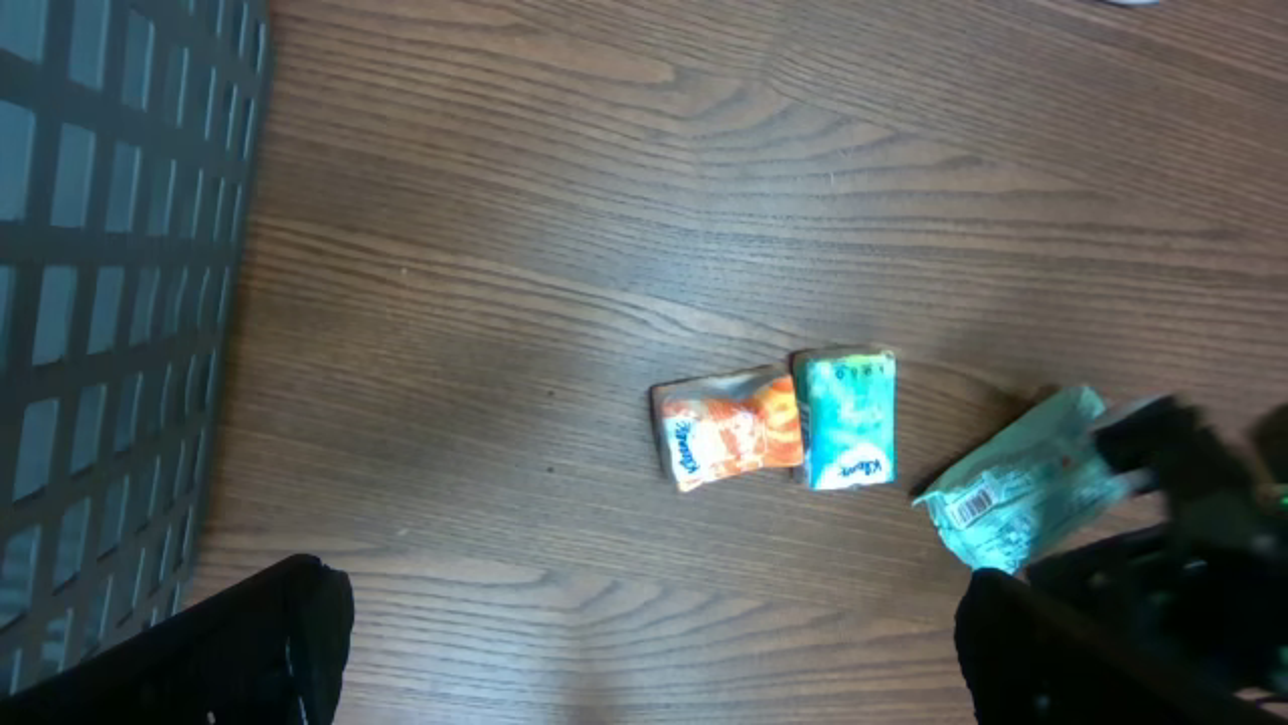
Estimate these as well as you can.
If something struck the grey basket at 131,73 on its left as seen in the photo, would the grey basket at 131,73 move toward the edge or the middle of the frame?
the middle
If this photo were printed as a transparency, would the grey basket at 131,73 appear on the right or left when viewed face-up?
left
